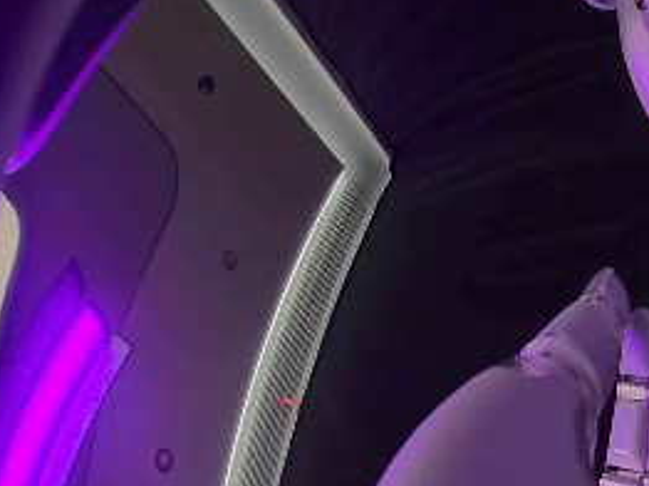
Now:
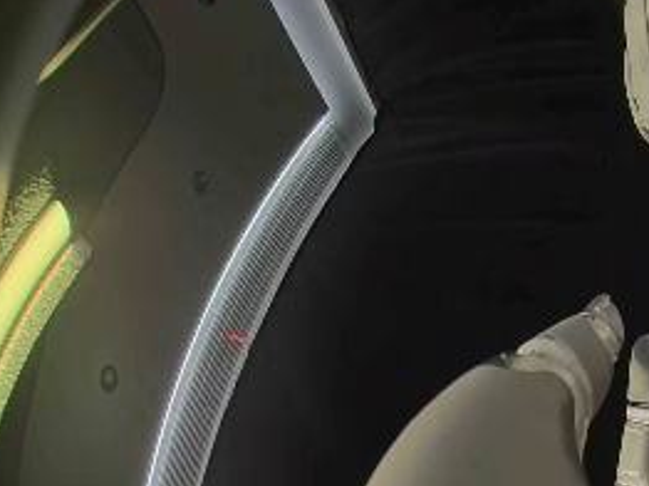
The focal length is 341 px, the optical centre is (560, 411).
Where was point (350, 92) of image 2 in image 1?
[362, 146]
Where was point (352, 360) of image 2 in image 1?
[402, 403]
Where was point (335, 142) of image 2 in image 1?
[355, 197]
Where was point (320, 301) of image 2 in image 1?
[363, 351]
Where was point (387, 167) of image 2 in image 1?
[409, 209]
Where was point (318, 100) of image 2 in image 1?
[332, 160]
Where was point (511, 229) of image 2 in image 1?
[541, 243]
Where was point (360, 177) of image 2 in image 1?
[384, 224]
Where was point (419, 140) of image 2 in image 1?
[437, 176]
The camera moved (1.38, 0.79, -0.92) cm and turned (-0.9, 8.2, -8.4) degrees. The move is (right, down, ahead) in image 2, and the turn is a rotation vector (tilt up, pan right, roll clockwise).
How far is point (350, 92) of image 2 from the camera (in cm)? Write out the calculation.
Match in image 1: (362, 146)
Lens distortion: too large to triangulate
Depth by eye ≈ 106.6 cm
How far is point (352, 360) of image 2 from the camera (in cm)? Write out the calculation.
Match in image 1: (402, 403)
Lens distortion: too large to triangulate
Depth by eye ≈ 88.8 cm
